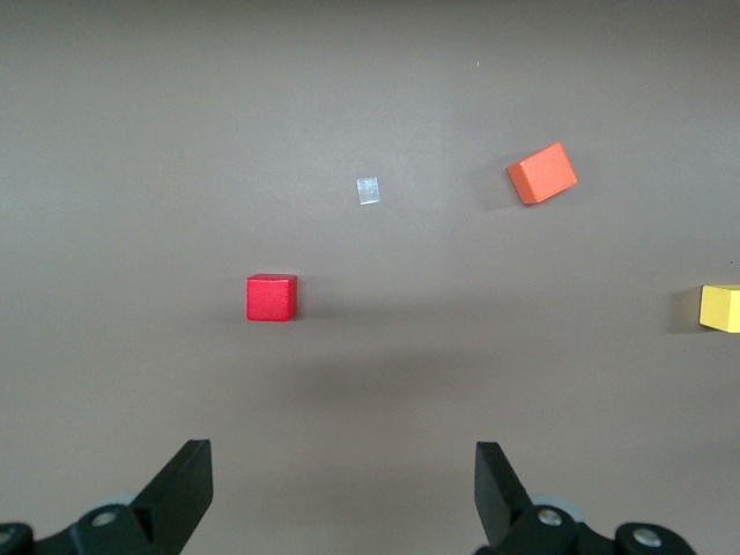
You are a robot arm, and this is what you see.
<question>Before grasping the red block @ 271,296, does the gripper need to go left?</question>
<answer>yes</answer>
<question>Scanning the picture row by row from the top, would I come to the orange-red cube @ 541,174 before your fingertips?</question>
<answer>yes</answer>
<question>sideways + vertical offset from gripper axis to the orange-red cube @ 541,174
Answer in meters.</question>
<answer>right: 0.190; up: 0.150</answer>
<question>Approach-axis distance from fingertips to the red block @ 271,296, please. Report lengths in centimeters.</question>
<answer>33.1</answer>
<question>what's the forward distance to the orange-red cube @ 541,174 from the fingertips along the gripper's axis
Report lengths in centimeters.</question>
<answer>32.8</answer>
